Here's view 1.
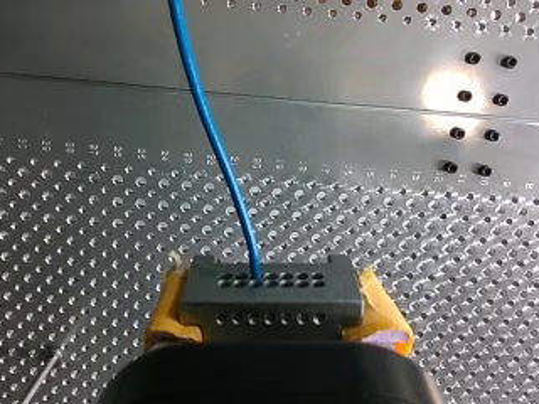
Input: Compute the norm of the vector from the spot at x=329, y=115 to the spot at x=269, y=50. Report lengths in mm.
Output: About 73 millimetres.
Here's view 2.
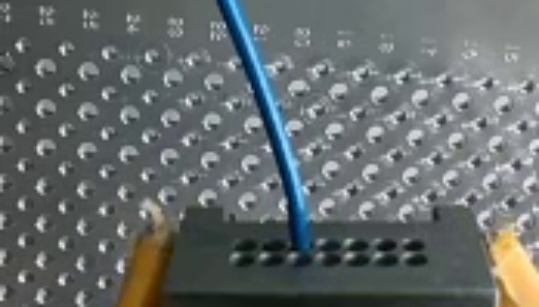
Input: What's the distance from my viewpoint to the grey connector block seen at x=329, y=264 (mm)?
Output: About 118 millimetres.
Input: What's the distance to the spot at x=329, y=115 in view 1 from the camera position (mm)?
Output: About 429 millimetres.
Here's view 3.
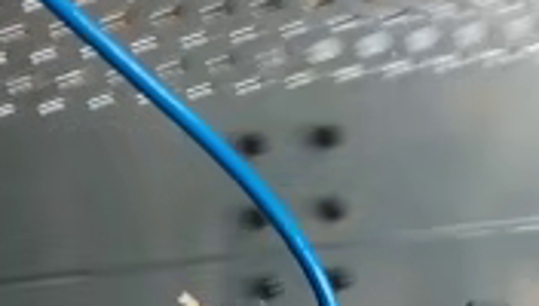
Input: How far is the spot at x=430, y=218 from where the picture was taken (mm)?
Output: About 379 millimetres.
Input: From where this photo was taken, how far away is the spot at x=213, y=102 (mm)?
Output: About 379 millimetres.
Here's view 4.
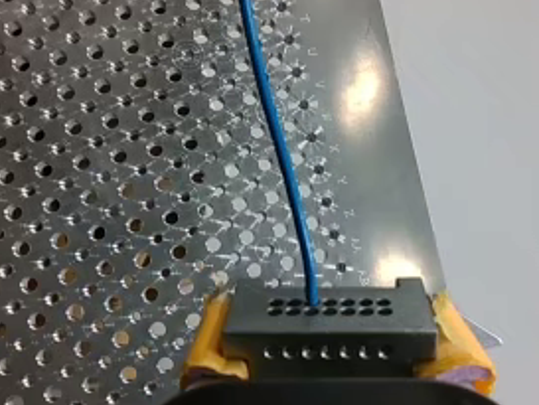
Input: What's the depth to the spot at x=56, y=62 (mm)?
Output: About 349 millimetres.
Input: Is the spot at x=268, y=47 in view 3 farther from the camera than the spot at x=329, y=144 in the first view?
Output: Nope.
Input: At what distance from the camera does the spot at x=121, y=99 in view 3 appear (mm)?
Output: About 382 millimetres.
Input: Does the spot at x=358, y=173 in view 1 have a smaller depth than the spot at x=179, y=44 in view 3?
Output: Nope.
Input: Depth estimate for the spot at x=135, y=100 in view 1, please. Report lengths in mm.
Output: About 422 millimetres.
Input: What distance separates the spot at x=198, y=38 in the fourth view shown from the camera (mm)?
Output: About 360 millimetres.
